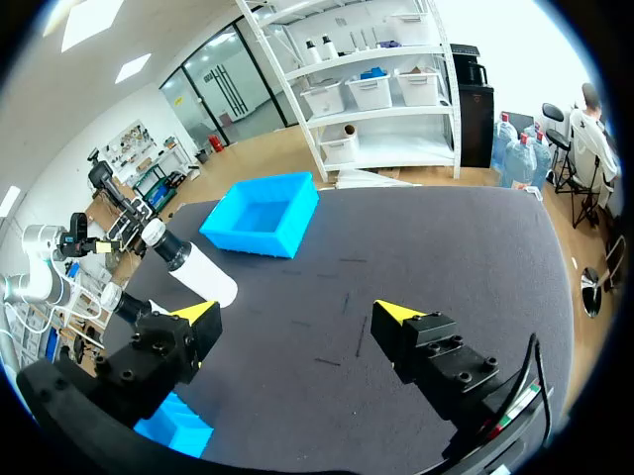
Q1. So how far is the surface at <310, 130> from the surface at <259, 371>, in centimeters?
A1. Around 159 centimeters.

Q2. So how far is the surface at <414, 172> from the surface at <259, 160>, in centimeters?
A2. Around 210 centimeters.

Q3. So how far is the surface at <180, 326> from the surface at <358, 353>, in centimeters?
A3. Around 23 centimeters.

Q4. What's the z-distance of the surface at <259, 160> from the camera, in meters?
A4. Around 2.79 meters.

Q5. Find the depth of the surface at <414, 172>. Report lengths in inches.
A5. Around 56 inches.

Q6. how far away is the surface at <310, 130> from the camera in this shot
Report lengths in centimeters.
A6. Around 149 centimeters.

